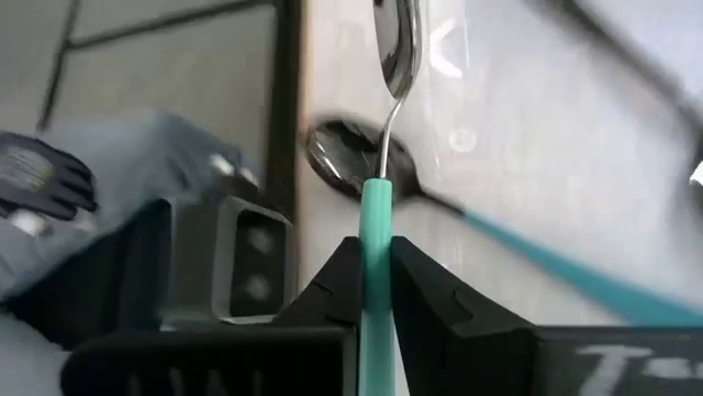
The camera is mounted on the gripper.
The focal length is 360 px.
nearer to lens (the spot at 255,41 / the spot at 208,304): spot at 208,304
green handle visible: Yes
